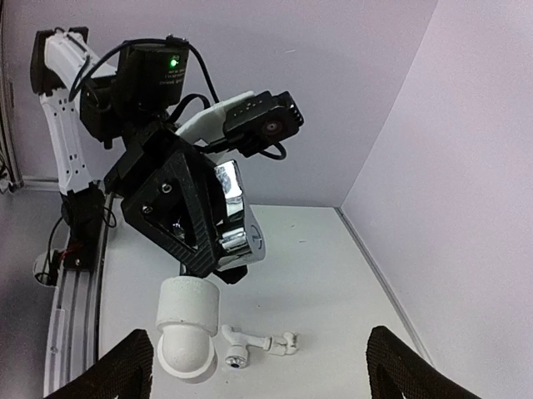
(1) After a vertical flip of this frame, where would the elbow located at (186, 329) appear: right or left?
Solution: left
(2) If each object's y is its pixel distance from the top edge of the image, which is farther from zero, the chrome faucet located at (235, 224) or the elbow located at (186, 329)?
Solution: the elbow
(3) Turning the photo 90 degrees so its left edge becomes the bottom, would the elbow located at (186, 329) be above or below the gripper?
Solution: below
